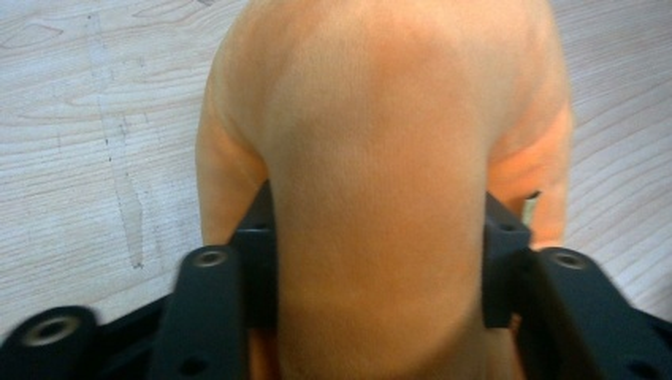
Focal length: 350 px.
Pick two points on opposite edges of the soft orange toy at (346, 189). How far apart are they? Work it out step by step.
Physical size: about 14.9 cm
Edge pixels: (198, 189), (565, 189)
Size in pixels = 565 - 198 = 367 px
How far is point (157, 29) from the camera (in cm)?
19.2
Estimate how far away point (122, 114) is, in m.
0.170
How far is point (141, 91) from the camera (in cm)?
17.6
